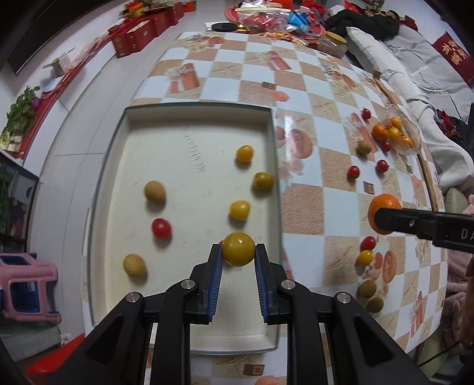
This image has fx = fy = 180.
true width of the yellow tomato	2cm
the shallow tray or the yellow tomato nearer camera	The yellow tomato
